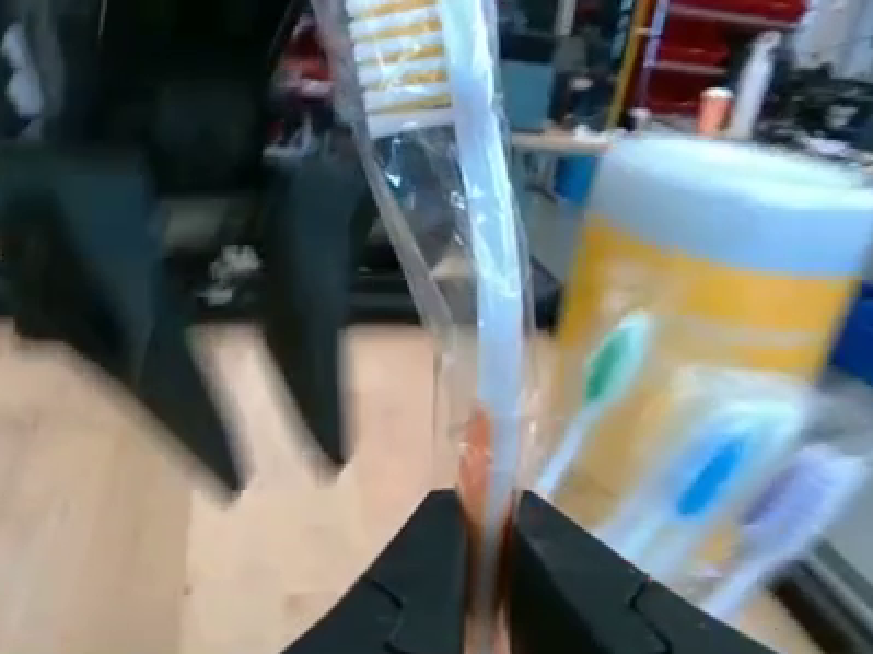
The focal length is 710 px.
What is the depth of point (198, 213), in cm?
19.0
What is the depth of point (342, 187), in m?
0.19
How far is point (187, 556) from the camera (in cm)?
34.9
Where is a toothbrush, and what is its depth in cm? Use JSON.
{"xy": [808, 495], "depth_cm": 17.2}
